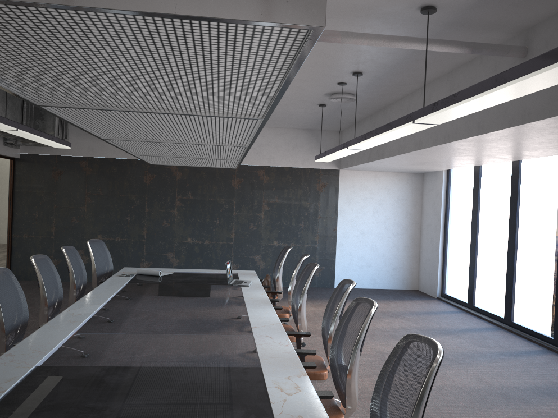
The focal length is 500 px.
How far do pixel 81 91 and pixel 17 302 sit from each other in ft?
7.68

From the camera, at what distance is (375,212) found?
1078 cm

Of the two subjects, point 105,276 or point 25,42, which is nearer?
point 25,42

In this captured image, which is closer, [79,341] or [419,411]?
[419,411]

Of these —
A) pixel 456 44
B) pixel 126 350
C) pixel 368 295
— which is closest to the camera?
pixel 126 350

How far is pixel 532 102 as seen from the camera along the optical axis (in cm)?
413

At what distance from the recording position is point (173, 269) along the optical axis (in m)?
7.19

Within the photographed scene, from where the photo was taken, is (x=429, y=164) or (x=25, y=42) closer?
(x=25, y=42)

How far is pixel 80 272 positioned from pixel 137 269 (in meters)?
0.90

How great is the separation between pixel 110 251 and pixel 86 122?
22.9ft

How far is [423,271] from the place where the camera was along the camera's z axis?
10.6 meters

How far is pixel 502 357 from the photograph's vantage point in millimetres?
6121

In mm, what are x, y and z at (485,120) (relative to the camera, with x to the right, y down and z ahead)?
(2006, -856, 4852)

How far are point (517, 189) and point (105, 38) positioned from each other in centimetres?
723

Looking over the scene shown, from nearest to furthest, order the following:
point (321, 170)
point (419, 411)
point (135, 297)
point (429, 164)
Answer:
point (419, 411), point (135, 297), point (429, 164), point (321, 170)

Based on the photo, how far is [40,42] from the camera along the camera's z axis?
1.73 meters

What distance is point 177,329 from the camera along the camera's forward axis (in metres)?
3.94

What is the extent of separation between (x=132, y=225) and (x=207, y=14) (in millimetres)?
9269

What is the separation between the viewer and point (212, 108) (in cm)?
284

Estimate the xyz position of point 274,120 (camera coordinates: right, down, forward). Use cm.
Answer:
(-9, -170, 953)

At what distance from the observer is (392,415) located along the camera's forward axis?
2.33m

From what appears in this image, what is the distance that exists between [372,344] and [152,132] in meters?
4.04

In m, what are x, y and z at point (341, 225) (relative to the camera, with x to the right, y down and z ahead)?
(1.35, 0.36, 10.69)
